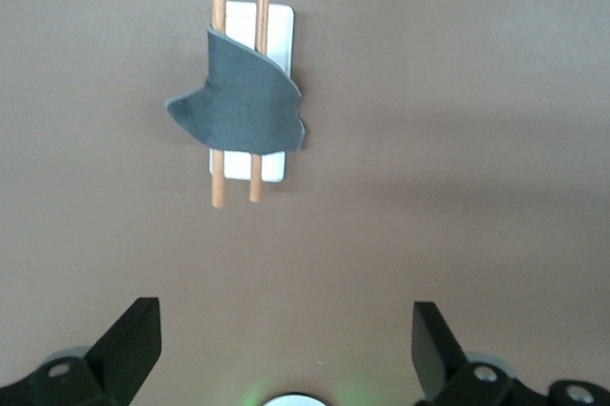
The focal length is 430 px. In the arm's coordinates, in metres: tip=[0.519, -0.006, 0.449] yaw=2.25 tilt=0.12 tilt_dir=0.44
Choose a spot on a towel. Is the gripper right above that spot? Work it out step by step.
Towel: pixel (239, 100)
Where the gripper would land: (316, 142)
Error right in the picture ~ -0.082 m
Error up in the picture ~ 0.067 m
Picture right, in the arm's axes = (cos(yaw), sin(yaw)) = (cos(2.25), sin(2.25)) = (-0.628, 0.778)
Picture up, in the arm's axes = (-sin(yaw), cos(yaw)) = (-0.778, -0.628)
Move = error right * picture right + error up * picture up = -0.082 * (-0.628, 0.778) + 0.067 * (-0.778, -0.628) = (-0.001, -0.106) m
Target = tip + move = (0.519, -0.006) + (-0.001, -0.106) = (0.518, -0.112) m
Length of the move = sqrt((-0.001)**2 + (-0.106)**2) = 0.106 m
Lined up (within 0.02 m)? 0.106 >= 0.02, so no
